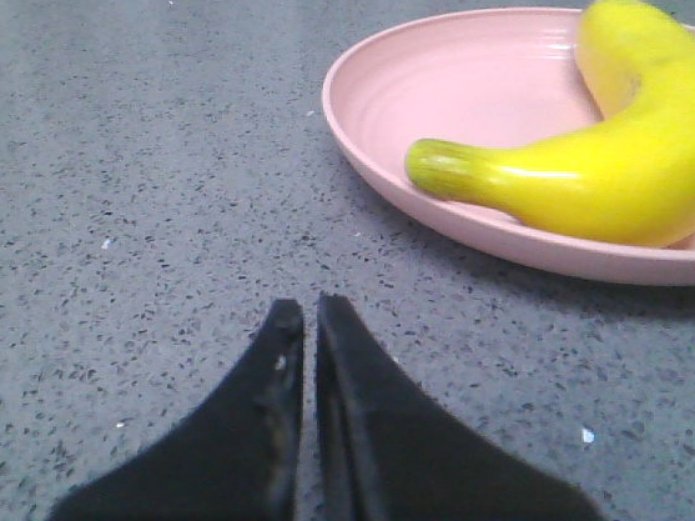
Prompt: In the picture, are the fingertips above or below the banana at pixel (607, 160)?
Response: Below

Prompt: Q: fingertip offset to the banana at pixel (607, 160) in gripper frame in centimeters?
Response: Right 8.7 cm, then up 1.9 cm, then forward 7.1 cm

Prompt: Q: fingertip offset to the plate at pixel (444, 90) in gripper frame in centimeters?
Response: Right 6.9 cm, then up 1.5 cm, then forward 19.8 cm

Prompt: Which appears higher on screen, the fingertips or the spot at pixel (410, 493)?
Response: The fingertips

